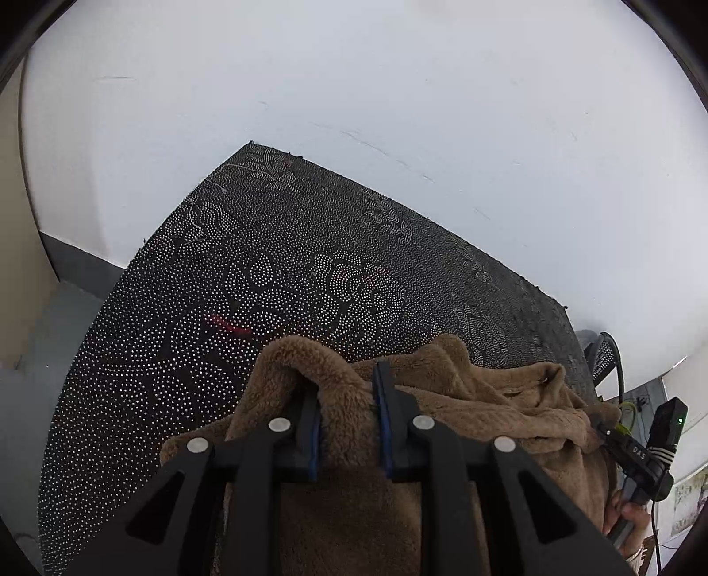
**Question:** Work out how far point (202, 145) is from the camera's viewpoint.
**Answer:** Maybe 12.3 inches.

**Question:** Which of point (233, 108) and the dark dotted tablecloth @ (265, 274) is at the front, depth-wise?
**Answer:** The nearer one is the dark dotted tablecloth @ (265, 274).

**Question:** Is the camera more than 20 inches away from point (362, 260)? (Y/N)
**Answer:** N

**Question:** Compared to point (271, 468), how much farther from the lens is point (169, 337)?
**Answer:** Just about 2.8 inches.

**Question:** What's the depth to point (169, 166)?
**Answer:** Estimated at 13.1 inches.

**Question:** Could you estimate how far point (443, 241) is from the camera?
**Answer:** That's 14.6 inches.

